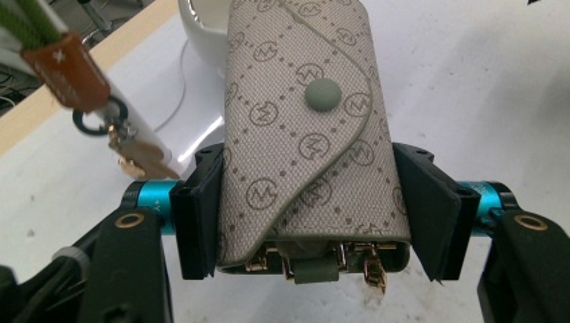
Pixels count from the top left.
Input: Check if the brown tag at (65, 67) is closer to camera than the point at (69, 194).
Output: yes
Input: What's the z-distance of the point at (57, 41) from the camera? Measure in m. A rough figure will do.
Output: roughly 0.13 metres
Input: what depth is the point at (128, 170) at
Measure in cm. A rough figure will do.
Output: roughly 23 centimetres
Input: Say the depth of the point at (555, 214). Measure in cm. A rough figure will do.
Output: roughly 21 centimetres
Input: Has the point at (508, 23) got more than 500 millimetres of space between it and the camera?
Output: no
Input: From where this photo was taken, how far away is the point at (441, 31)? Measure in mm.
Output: roughly 301 millimetres
